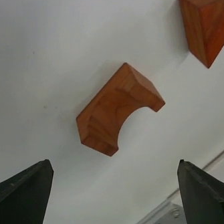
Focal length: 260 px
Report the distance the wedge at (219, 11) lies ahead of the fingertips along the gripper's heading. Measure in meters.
0.067 meters
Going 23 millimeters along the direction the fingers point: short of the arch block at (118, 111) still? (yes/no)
Yes
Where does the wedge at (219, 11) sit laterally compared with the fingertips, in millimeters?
Right by 61 millimeters
